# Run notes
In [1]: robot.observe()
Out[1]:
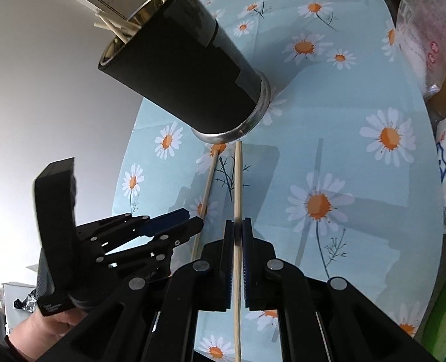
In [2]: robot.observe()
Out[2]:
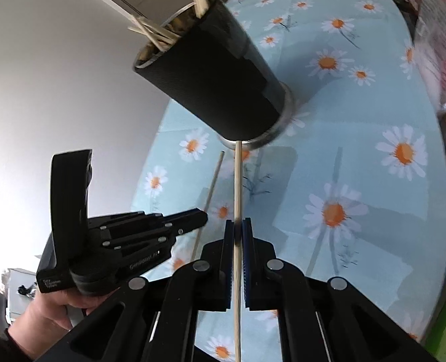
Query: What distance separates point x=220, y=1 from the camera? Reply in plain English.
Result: 12.3 cm from the camera.
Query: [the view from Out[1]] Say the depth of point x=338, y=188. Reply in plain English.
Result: Somewhere near 16.4 cm.
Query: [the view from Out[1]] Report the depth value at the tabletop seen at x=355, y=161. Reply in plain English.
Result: It's 15.9 cm away.
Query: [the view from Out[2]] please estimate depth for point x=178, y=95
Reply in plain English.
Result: Somewhere near 18.2 cm.
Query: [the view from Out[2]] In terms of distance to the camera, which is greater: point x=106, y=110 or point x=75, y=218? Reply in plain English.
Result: Point x=106, y=110, by depth.
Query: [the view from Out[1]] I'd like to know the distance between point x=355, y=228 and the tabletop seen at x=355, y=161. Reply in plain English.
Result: ~6.1 cm
